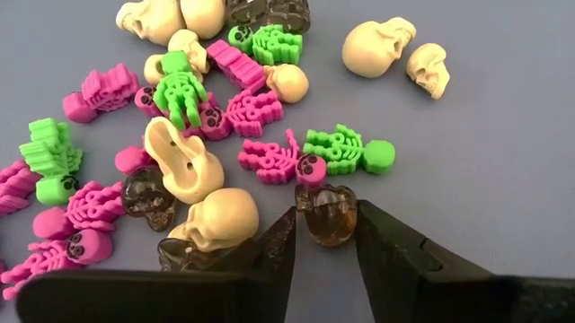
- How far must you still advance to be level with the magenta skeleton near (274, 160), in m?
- About 0.008 metres along the axis.
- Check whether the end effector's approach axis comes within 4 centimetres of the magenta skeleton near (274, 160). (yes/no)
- yes
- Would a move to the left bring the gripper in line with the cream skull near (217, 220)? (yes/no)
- yes
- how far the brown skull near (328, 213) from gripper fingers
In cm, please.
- My estimate: 1.4 centimetres.
